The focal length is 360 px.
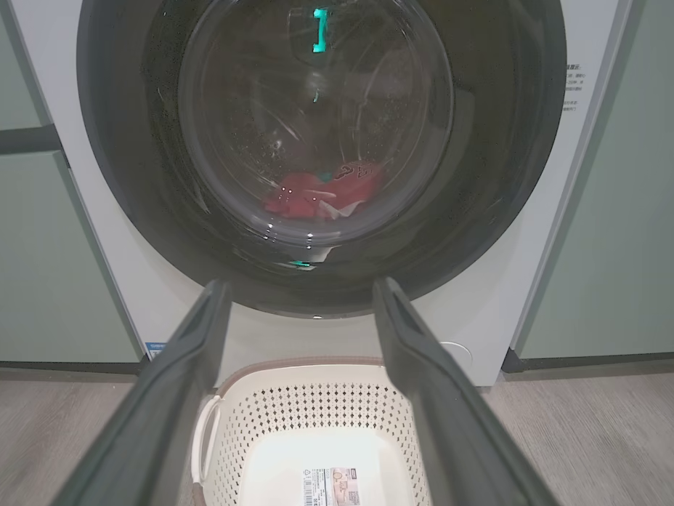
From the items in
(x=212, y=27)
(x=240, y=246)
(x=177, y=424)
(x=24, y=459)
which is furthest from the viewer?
(x=24, y=459)

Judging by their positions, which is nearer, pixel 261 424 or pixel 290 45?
pixel 290 45

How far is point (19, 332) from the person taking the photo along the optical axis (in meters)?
0.588

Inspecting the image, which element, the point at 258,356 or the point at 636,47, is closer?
the point at 636,47

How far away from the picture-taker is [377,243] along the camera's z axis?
18.65 inches

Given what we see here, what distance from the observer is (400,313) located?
8.6 cm

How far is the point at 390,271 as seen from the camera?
0.473 m

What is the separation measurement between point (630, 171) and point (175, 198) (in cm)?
57.0

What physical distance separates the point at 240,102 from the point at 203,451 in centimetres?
44.0

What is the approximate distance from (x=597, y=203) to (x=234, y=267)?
490 millimetres

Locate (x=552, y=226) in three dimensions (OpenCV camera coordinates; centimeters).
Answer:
(29.0, -3.6, 49.6)

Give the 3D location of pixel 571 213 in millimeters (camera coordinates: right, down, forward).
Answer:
(315, -53, 496)

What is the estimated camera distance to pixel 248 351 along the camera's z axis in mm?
599

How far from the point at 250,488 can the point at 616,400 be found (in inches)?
26.81

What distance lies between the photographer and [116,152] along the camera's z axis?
0.381 metres

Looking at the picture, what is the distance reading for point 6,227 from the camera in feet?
1.584

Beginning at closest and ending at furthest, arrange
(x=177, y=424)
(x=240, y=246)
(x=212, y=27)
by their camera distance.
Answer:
(x=177, y=424)
(x=212, y=27)
(x=240, y=246)

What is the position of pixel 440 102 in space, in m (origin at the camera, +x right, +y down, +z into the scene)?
(0.115, -0.168, 0.413)

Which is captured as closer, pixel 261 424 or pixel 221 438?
pixel 221 438

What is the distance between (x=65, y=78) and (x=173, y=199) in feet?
0.569

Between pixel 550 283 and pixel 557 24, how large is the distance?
0.358 m

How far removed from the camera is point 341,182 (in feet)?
1.748

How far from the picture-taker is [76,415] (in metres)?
0.639
